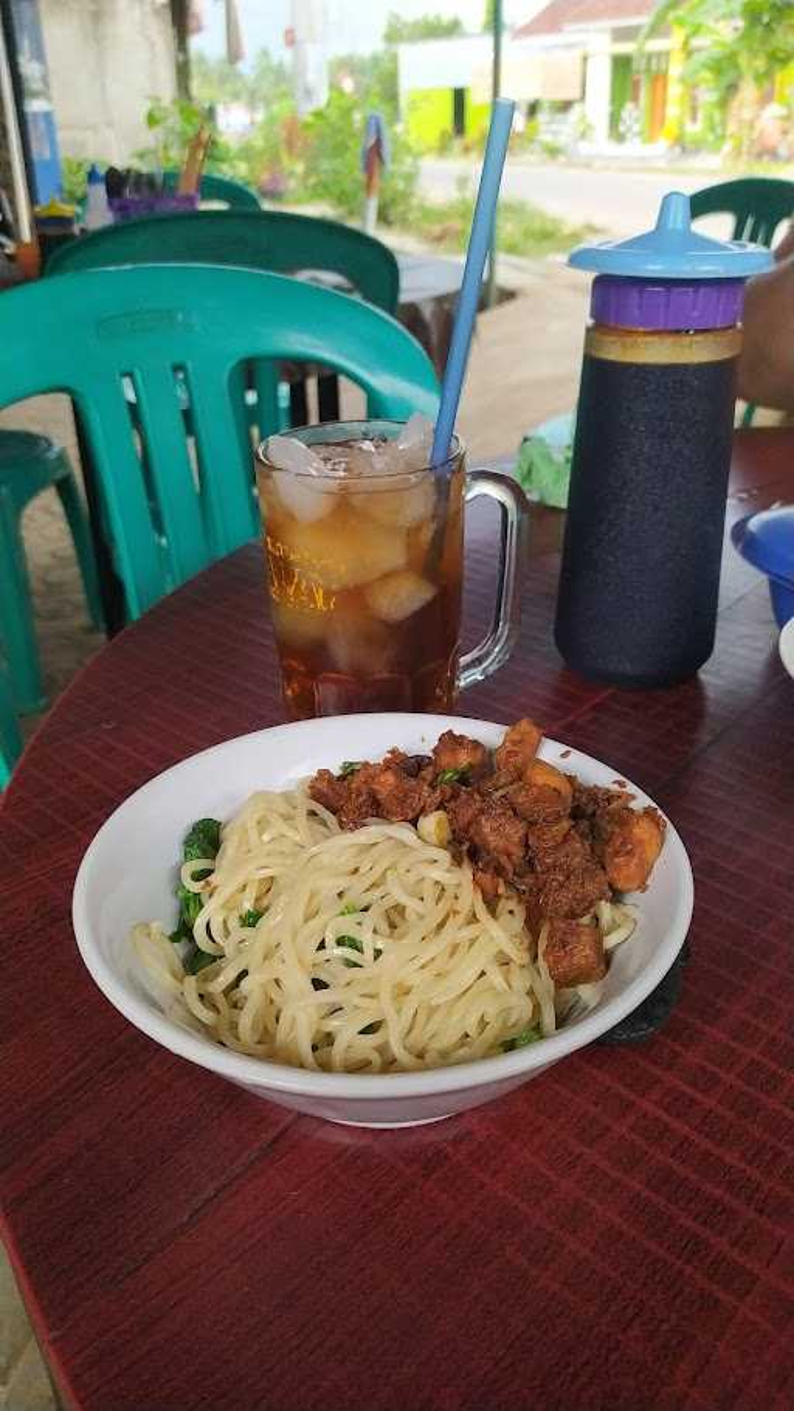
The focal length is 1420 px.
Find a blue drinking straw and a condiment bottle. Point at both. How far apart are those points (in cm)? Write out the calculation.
Blue drinking straw: pixel (473, 275), depth ≈ 53.8 cm
Condiment bottle: pixel (653, 453), depth ≈ 59.2 cm
Gap across the image ≈ 9.7 cm
Depth gap = 59.2 − 53.8 = 5.4 cm
Straight-line distance = √(gap across the image² + depth gap²) = √(9.7² + 5.4²) = 11.1 cm
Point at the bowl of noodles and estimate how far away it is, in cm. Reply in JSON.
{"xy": [380, 910], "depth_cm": 46.2}
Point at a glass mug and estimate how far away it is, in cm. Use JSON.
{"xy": [380, 579], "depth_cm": 57.4}
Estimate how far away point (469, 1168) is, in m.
0.403
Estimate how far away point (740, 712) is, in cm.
62.1
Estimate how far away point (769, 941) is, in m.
0.483
